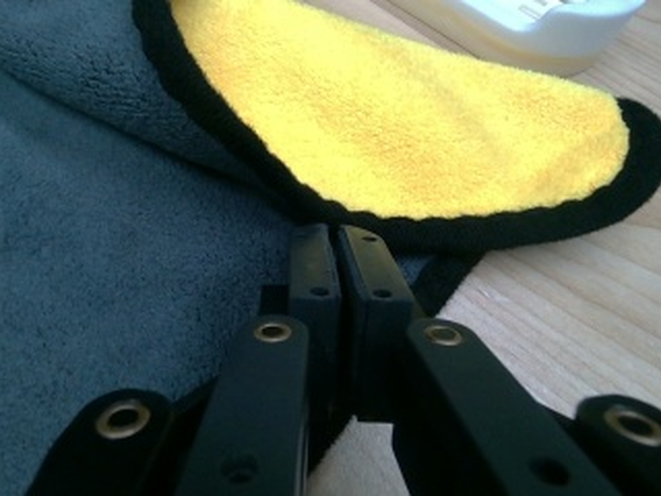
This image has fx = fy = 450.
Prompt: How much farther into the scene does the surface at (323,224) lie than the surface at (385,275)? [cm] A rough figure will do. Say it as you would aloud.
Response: Two centimetres

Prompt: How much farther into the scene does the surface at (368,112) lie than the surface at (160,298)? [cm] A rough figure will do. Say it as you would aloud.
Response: Three centimetres

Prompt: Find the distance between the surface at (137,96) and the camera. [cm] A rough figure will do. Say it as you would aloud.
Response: Eleven centimetres

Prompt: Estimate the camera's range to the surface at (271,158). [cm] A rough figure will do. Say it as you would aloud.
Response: Ten centimetres

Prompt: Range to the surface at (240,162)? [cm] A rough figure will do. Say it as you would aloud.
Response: Ten centimetres

